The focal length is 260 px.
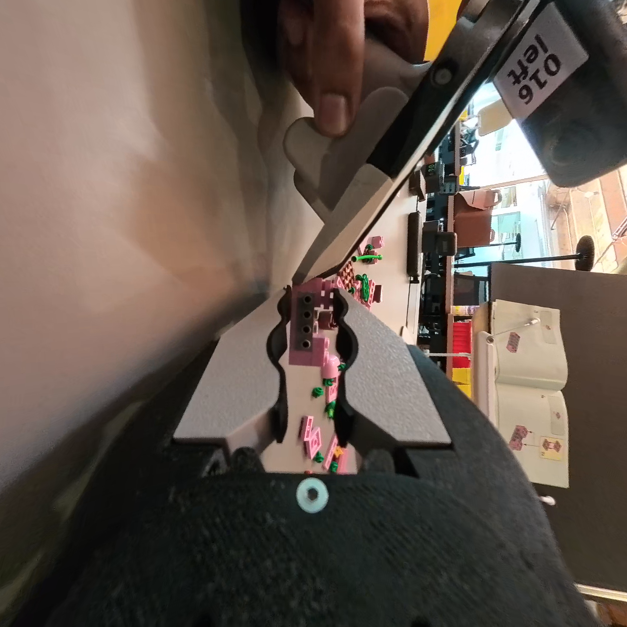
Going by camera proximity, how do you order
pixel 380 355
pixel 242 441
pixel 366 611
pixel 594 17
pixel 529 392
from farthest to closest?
pixel 529 392 > pixel 594 17 > pixel 380 355 > pixel 242 441 > pixel 366 611

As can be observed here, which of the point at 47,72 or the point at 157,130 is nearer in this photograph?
the point at 47,72

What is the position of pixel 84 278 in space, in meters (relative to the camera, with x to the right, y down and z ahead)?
(-0.068, -0.010, 0.078)

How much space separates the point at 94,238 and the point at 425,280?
2214 mm

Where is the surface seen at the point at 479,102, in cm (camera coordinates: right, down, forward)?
(195.7, -248.3, 309.4)

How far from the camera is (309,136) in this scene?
0.125m

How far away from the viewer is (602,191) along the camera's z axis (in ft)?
14.777

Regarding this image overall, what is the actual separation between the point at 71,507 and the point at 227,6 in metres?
0.208

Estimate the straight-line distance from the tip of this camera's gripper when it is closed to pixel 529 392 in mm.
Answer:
432

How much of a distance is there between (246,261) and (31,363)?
0.290 ft

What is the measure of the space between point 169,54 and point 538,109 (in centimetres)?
17.8

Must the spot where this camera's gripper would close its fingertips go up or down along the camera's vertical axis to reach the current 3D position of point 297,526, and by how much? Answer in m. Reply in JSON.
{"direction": "down", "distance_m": 0.051}

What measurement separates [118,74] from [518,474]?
157 mm

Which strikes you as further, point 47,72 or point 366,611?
point 47,72

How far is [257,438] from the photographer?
6.9cm

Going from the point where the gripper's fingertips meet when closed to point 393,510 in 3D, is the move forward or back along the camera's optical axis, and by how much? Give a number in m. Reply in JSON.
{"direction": "back", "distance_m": 0.105}

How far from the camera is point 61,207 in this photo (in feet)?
0.240

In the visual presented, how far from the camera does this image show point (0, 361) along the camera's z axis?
0.209 ft

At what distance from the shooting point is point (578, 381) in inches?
15.71

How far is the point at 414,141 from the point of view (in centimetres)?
10.5

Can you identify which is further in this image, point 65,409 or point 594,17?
point 594,17

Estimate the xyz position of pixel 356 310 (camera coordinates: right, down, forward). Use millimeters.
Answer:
(18, -1, 113)

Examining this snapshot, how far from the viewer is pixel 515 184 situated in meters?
4.991

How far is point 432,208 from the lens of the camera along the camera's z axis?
226.8 cm

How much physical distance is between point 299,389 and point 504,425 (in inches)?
14.80

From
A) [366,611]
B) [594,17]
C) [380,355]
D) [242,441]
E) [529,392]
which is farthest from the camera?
[529,392]

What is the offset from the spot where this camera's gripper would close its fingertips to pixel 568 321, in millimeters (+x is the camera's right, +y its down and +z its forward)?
(410, 27, 271)
